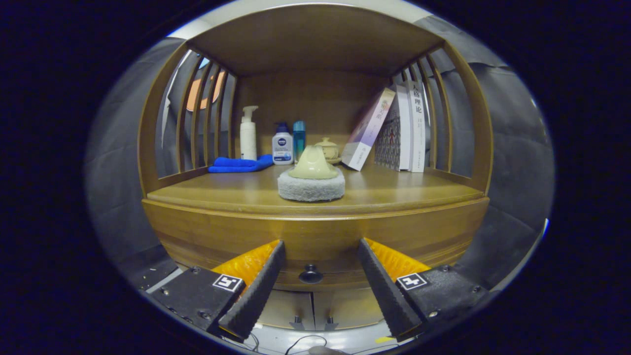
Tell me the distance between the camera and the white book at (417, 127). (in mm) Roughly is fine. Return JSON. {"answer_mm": 295}
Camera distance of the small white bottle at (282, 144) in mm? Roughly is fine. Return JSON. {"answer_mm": 425}
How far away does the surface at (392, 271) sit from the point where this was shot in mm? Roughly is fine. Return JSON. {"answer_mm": 79}
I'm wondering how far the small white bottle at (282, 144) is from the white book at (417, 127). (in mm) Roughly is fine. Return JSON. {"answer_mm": 354}
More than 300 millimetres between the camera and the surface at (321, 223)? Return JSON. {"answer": false}
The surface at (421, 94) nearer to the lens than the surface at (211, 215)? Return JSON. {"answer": false}
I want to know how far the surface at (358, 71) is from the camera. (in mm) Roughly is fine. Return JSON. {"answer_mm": 398}
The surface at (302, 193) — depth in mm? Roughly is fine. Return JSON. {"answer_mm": 154}
